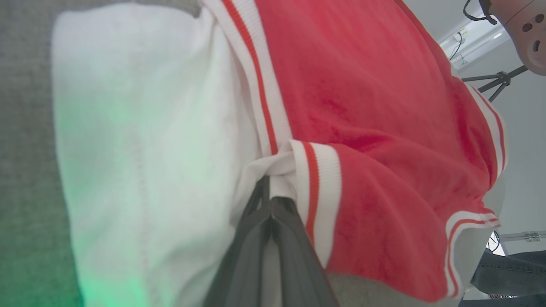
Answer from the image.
In camera coordinates, pixel (x=354, y=95) has a depth of 16.5 centimetres.
Relative to the camera, pixel (x=343, y=88) sits at a depth of 16.3 centimetres.
The depth of pixel (x=336, y=86) is 16.2 centimetres.
The vector from pixel (x=343, y=88) to pixel (x=354, y=95) has a length of 1.1 centimetres.
